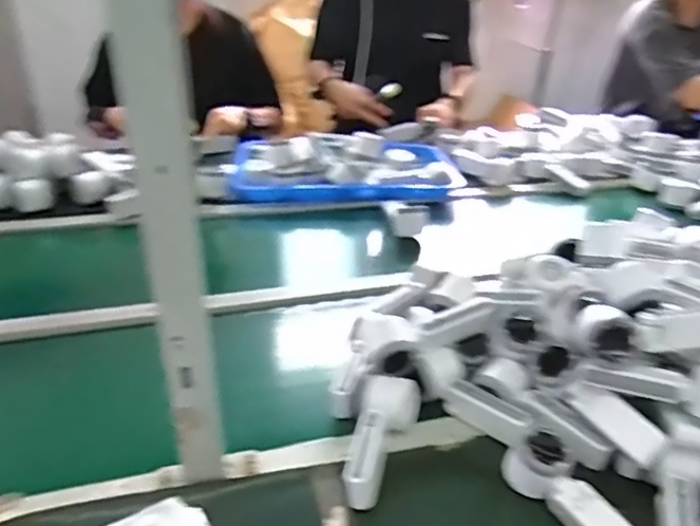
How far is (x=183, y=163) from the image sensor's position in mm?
495

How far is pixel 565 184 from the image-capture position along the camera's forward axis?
1.42 metres

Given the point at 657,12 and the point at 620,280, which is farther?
the point at 657,12

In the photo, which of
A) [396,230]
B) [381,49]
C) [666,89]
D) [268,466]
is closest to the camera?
[268,466]

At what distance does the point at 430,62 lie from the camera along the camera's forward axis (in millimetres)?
1951

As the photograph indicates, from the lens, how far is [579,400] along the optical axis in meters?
0.67

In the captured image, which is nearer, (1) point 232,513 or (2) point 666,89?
(1) point 232,513

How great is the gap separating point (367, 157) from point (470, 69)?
2.276ft

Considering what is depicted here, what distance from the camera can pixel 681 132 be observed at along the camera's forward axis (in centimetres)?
167.7

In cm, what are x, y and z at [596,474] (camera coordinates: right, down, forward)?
(27.7, 23.8, 68.3)

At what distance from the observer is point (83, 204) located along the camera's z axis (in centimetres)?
127.1

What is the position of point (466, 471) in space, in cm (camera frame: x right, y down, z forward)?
(12.4, 22.4, 66.0)

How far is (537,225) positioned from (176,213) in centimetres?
106.6

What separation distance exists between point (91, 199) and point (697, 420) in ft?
3.67

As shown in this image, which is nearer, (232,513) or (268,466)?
(232,513)

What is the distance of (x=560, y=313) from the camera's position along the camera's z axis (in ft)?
2.37

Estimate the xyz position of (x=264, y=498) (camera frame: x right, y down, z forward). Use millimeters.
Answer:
(-83, 229, 612)

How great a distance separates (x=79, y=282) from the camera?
152.2 centimetres

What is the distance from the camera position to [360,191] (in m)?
1.30

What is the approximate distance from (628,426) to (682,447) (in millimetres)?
57

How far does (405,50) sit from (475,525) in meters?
1.58

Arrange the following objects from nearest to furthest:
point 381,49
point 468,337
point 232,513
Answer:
1. point 232,513
2. point 468,337
3. point 381,49

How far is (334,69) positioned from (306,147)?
25.50 inches
